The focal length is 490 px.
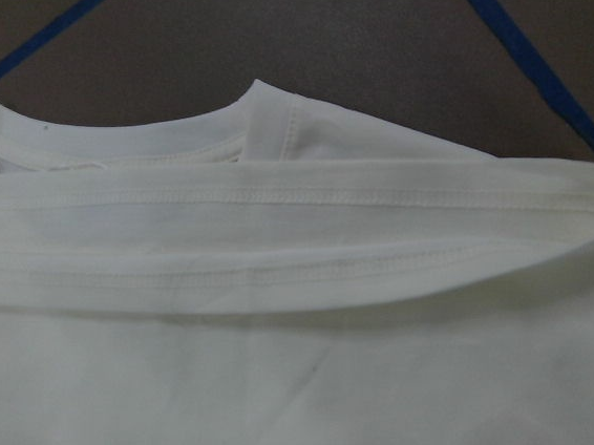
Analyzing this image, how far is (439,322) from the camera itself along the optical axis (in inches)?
7.92

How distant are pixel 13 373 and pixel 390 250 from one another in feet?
0.655

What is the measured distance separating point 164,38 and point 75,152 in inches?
3.06

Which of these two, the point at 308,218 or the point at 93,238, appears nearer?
the point at 308,218

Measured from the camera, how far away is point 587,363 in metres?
0.185

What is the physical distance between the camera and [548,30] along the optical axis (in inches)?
8.26

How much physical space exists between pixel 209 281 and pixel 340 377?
73 millimetres

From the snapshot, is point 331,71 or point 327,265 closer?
point 327,265

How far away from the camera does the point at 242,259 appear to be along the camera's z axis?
0.729ft

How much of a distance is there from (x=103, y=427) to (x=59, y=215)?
0.359 ft

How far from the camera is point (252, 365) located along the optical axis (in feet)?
0.715

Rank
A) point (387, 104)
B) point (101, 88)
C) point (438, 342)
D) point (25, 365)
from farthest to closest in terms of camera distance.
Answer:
point (101, 88) → point (25, 365) → point (387, 104) → point (438, 342)

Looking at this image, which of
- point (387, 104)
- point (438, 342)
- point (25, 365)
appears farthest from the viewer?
point (25, 365)

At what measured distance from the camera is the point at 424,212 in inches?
8.19

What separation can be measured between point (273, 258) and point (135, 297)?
0.072 metres

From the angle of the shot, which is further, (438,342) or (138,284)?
(138,284)

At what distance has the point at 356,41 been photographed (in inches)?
9.14

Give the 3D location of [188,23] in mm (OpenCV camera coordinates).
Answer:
(-58, -105, 258)

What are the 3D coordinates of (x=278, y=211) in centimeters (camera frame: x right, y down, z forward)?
(-0.8, -0.5, 22.3)

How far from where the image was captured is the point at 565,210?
0.627 feet

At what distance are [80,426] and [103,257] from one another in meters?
0.082

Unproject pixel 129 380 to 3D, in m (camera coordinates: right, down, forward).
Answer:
(-0.080, 0.076, 0.232)

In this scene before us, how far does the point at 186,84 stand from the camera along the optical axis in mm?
252
